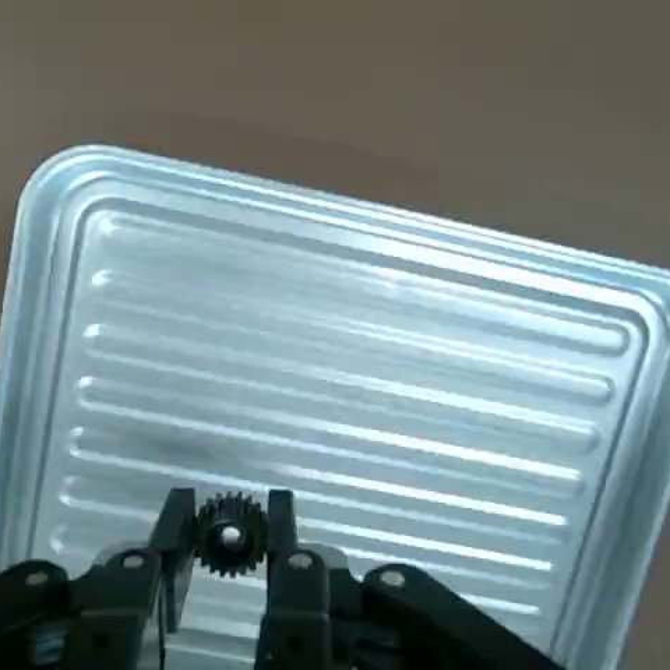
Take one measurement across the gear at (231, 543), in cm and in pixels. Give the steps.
True span ≈ 2.2 cm
Opposite edges: (231, 493), (231, 575)
Apparent span = 575 − 493 = 82 px
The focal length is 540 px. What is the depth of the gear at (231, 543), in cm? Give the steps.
Distance = focal length × true span ÷ apparent span = 540 × 2.2 ÷ 82 = 14.5 cm
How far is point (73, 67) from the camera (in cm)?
19.3
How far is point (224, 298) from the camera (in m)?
0.202
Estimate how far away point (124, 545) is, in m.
0.200
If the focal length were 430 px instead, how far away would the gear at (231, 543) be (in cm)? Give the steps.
Distance = focal length × true span ÷ apparent span = 430 × 2.2 ÷ 82 = 11.5 cm
